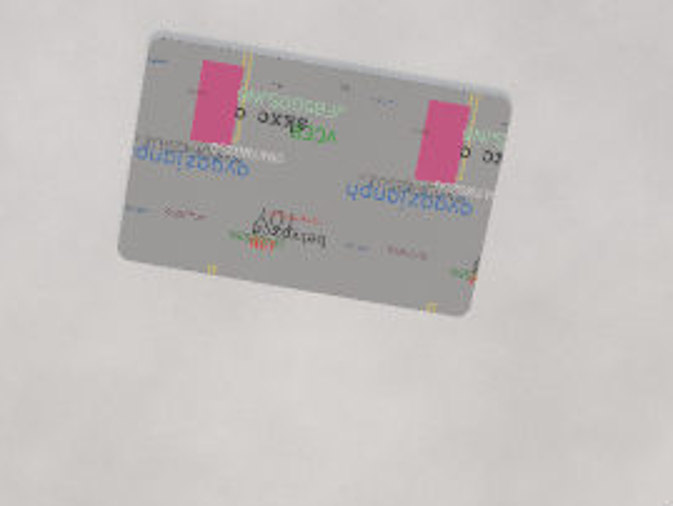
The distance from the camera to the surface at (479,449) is 23.6 cm.
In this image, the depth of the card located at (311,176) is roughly 21.3 cm.
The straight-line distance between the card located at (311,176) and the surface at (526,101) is 5.3 cm.
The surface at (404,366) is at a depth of 22.9 cm.
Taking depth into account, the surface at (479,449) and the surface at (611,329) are 4.4 cm apart.
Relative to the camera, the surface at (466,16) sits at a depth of 20.5 cm.
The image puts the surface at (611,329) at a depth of 22.9 cm.
